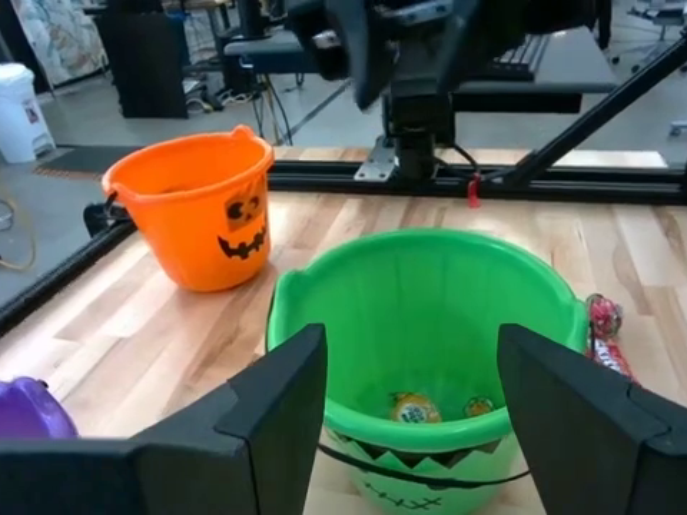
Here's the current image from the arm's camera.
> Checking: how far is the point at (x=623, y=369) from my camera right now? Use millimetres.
345 millimetres
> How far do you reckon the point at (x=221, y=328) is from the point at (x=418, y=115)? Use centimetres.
35.8 centimetres
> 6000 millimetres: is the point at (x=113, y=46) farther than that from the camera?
nope
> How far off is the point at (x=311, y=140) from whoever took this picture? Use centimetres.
333.9 centimetres
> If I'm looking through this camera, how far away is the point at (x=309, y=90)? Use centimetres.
432.8 centimetres
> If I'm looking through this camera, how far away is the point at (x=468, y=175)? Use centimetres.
62.9 centimetres
